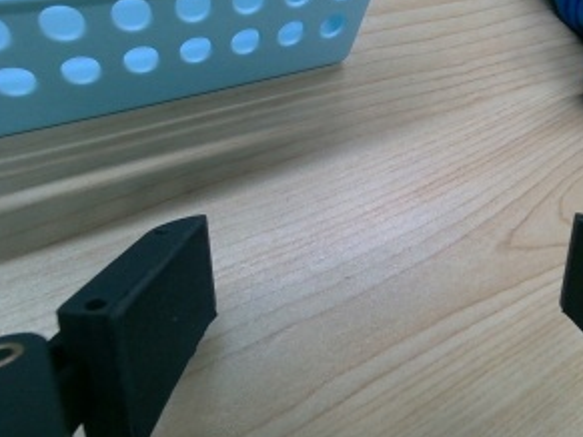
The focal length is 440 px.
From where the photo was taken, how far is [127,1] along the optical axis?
10.4 cm

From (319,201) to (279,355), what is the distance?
1.91 inches

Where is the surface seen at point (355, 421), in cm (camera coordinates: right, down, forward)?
(1.7, 5.2, 11.1)

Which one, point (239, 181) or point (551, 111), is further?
point (551, 111)

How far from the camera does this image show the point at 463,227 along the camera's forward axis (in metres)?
0.141

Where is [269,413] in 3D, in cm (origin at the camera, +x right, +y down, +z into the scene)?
(-0.5, 4.9, 11.0)

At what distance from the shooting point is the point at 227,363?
0.114 meters

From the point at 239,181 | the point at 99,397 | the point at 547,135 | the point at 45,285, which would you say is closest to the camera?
the point at 99,397

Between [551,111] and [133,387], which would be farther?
[551,111]

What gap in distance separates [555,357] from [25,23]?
165mm

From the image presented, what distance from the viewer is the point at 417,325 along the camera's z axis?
0.124 metres

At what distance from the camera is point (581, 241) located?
0.276ft

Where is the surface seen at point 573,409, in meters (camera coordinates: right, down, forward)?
(0.083, 0.056, 0.119)

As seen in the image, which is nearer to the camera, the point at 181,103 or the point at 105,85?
the point at 105,85

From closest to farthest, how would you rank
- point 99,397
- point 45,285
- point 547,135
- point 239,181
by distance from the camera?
point 99,397, point 45,285, point 239,181, point 547,135

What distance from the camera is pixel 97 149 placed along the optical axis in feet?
0.444

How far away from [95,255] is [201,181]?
35 mm

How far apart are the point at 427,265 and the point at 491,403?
43 millimetres

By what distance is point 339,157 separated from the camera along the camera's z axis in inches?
5.76

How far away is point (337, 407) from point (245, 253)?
0.160 feet

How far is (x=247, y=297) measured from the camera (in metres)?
0.122

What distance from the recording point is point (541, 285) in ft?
0.444
